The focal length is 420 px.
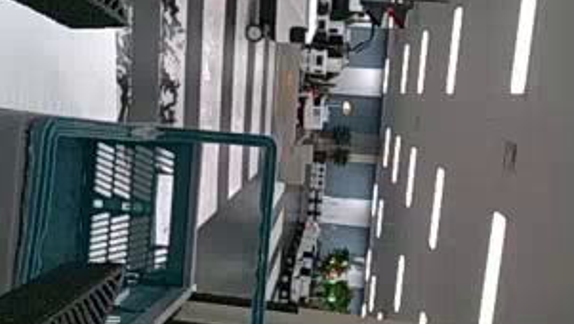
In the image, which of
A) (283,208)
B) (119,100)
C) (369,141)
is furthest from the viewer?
(369,141)

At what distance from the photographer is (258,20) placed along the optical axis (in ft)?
15.400

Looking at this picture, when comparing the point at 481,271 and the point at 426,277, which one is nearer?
the point at 481,271

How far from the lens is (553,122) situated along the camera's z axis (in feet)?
10.443

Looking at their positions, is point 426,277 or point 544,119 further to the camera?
point 426,277

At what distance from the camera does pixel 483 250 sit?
14.456ft

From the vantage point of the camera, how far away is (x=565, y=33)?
10.199ft

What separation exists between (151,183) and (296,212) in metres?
11.759

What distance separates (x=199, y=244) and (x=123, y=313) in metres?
3.118

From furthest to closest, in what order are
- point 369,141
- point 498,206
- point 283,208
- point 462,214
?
point 369,141 → point 283,208 → point 462,214 → point 498,206

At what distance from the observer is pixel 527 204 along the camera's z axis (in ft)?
11.497

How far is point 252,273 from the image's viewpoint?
5.977 metres

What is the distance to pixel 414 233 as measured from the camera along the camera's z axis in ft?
25.270

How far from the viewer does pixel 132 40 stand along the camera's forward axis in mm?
2034

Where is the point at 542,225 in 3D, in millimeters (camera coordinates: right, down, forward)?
(1988, 496, 3250)

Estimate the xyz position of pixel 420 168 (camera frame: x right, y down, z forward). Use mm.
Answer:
(2496, 119, 7789)

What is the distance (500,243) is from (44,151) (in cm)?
439.7

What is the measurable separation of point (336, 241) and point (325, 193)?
1.541 metres

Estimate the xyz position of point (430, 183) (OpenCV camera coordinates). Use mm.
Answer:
(2369, 359, 6910)

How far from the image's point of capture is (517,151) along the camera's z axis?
376.3 cm

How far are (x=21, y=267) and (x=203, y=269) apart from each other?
3532mm

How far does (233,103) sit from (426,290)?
454.3 centimetres

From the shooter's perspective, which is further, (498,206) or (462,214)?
(462,214)
